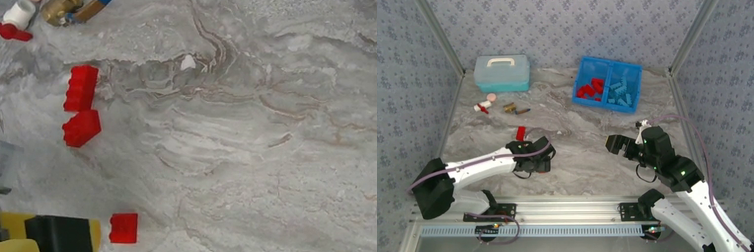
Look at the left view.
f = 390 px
In this image, is the two-by-two brick seen at x=123, y=228 narrower than 0.7 in?
no
